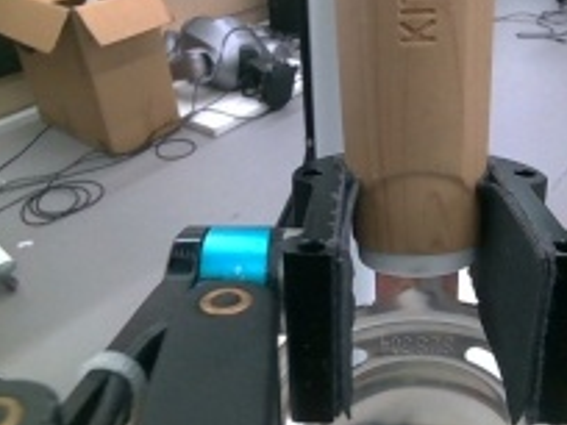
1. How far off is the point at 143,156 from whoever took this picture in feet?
Roughly 6.8 feet.
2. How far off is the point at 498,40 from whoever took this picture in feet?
Roughly 9.3 feet.
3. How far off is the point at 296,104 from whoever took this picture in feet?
Roughly 7.7 feet.
